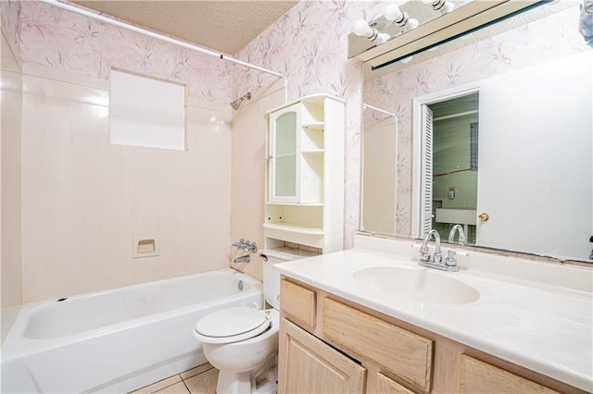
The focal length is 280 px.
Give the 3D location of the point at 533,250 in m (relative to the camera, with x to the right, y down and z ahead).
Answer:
(0.82, 0.18, 0.96)

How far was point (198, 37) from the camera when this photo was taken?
230 centimetres

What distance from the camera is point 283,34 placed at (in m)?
2.01

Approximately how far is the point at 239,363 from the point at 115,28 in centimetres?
244

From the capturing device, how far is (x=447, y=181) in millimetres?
1188

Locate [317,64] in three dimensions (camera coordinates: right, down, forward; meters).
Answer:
(0.13, -0.84, 1.74)

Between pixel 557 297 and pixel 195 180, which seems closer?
pixel 557 297

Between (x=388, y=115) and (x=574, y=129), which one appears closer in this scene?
(x=574, y=129)

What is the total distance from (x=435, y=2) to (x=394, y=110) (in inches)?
17.8

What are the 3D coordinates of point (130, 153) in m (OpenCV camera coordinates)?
(-1.28, -0.34, 2.12)

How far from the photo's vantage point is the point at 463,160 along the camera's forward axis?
113cm

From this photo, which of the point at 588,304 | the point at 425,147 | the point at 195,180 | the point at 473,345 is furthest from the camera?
the point at 195,180

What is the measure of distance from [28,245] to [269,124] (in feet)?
5.71

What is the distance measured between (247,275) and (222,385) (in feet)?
3.15

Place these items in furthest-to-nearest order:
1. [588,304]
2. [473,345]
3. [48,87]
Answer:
[48,87] → [588,304] → [473,345]

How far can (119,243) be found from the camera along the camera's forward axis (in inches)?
82.1

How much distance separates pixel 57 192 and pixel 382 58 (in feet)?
7.25

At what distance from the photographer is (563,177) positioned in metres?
0.91

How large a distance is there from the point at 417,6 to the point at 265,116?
1041mm

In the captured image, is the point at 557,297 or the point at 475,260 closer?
the point at 557,297

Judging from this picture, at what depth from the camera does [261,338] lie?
1.39 metres

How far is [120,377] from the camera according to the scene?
4.84 ft

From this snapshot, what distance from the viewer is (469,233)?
111 cm
